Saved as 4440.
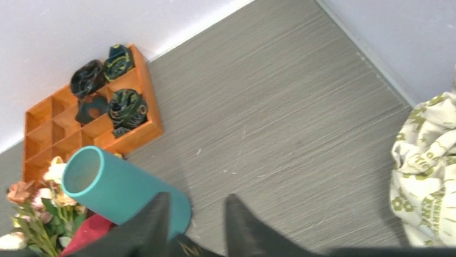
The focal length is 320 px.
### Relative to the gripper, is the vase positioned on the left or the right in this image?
Left

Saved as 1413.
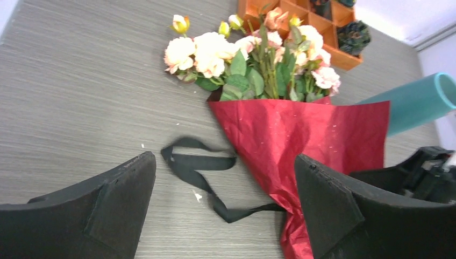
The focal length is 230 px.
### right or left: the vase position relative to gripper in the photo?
Right

